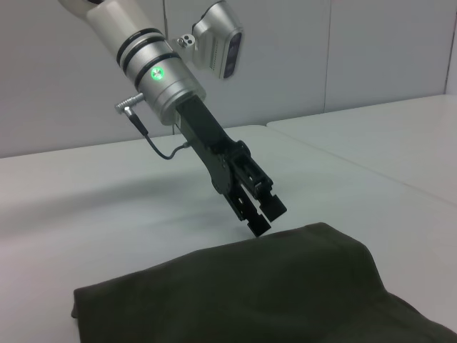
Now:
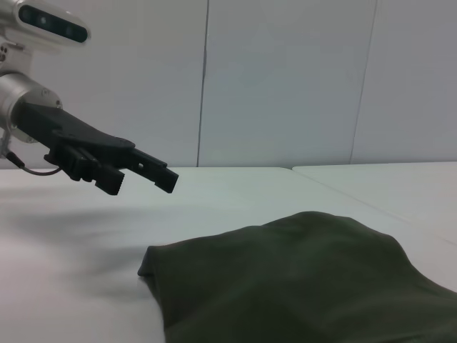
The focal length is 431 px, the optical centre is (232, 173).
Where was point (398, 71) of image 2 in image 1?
[363, 13]
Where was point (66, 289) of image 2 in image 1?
[50, 274]
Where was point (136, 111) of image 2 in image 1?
[105, 88]
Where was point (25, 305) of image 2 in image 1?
[14, 293]
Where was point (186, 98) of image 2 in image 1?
hidden
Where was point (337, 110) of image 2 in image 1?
[306, 61]
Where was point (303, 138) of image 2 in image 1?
[275, 93]
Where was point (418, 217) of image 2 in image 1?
[381, 163]
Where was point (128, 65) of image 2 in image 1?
[91, 43]
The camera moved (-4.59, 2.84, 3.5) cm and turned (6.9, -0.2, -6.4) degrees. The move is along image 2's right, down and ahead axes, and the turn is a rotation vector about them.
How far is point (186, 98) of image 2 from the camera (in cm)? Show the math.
Match in image 1: hidden, so can't triangulate
Estimated depth ≈ 86.8 cm
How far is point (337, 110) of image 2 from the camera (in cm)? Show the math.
Match in image 1: (306, 61)
Lens distortion: small
Corrected for the turn = (306, 61) rotated by (-6.9, 0.2, 6.4) degrees = (315, 124)
Parallax in x = 315 − 337 = -22 px
Pixels from centre = 315 − 232 = 83 px
Depth = (focal length × move right − pixels from centre × move ahead) ÷ parallax = (431 × (-4.59) − 83 × 3.5) ÷ (-22) = (-1978.29 − 290.5) ÷ (-22) = -2268.79 ÷ (-22) = 103.1 cm
